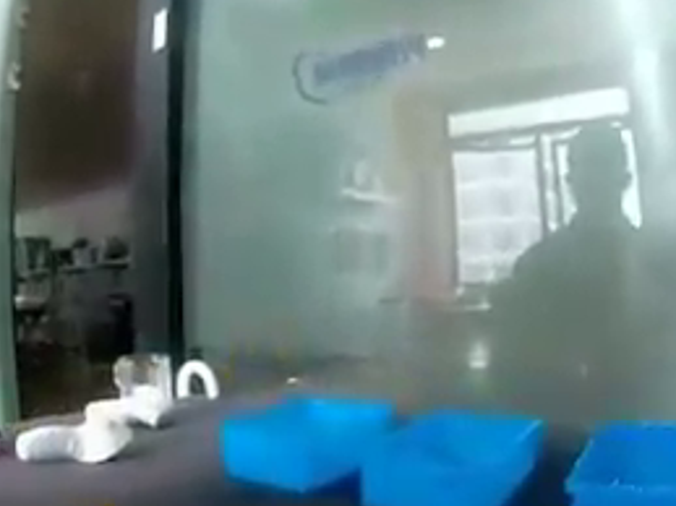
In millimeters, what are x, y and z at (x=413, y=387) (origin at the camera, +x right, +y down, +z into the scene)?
(109, 190, 765)

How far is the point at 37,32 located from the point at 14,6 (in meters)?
0.194

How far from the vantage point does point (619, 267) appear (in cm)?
60.7

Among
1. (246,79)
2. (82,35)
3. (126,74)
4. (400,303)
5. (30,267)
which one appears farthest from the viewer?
(30,267)

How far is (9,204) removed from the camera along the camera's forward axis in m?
1.616

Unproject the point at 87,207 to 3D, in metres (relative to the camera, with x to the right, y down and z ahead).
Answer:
(-0.680, -0.129, 1.396)

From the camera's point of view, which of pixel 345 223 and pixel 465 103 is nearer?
pixel 465 103

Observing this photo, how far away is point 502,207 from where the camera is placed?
697mm

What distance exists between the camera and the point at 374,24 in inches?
31.73

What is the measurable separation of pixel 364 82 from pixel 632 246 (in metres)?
0.457

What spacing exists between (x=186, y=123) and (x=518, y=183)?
65.9 centimetres

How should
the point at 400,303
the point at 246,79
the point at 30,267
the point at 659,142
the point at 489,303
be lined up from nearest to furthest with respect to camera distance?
the point at 659,142 < the point at 489,303 < the point at 400,303 < the point at 246,79 < the point at 30,267

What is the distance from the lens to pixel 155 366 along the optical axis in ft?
2.643

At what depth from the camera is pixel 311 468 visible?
1.553ft

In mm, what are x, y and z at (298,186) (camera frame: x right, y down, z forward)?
(-62, -108, 888)

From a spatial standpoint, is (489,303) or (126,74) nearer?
(489,303)

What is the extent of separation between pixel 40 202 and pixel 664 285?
1653mm

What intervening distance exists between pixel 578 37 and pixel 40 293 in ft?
5.333

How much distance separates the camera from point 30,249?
1600mm

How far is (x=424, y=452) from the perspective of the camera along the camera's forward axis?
0.514 meters

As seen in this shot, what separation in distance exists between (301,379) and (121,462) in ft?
1.262

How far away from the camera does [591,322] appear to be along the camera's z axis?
0.626 m
